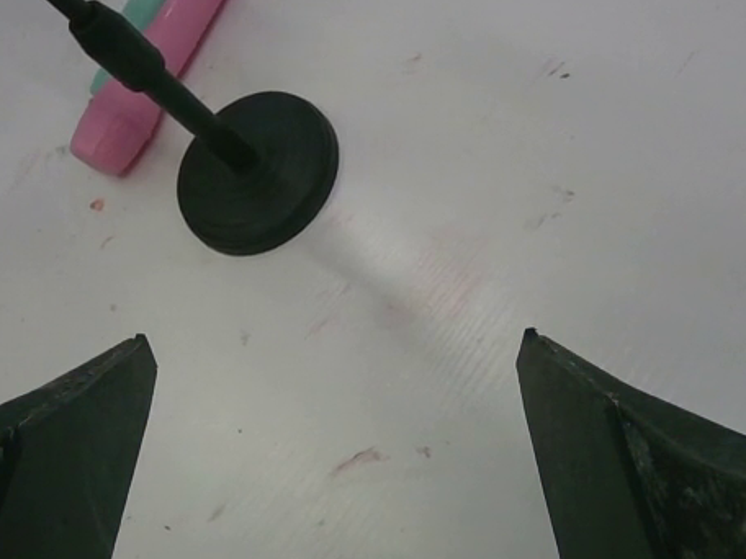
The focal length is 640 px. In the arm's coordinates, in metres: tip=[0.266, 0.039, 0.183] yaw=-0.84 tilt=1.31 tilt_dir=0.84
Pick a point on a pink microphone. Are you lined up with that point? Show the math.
Pink microphone: at (118, 121)
Where the gripper would land if lowered vertically: (487, 451)
Error right in the image ~ -0.220 m
Error up in the image ~ 0.223 m
Image right, in the arm's axes = (cos(yaw), sin(yaw)) = (cos(-0.84), sin(-0.84)) = (0.667, -0.745)
Image up, in the arm's axes = (-sin(yaw), cos(yaw)) = (0.745, 0.667)
Move = error right * image right + error up * image up = -0.220 * (0.667, -0.745) + 0.223 * (0.745, 0.667) = (0.019, 0.313) m
Target = tip + move = (0.266, 0.039) + (0.019, 0.313) = (0.285, 0.352) m
Distance to move = sqrt(0.019**2 + 0.313**2) = 0.314 m
Lined up (within 0.02 m)? 0.314 >= 0.02, so no
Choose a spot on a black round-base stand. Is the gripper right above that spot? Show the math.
Black round-base stand: at (249, 211)
Where the gripper would land if lowered vertically: (487, 451)
Error right in the image ~ -0.126 m
Error up in the image ~ 0.145 m
Image right, in the arm's axes = (cos(yaw), sin(yaw)) = (cos(-0.84), sin(-0.84)) = (0.667, -0.745)
Image up, in the arm's axes = (-sin(yaw), cos(yaw)) = (0.745, 0.667)
Move = error right * image right + error up * image up = -0.126 * (0.667, -0.745) + 0.145 * (0.745, 0.667) = (0.024, 0.191) m
Target = tip + move = (0.266, 0.039) + (0.024, 0.191) = (0.290, 0.230) m
Distance to move = sqrt(0.024**2 + 0.191**2) = 0.193 m
Lined up (within 0.02 m)? 0.193 >= 0.02, so no
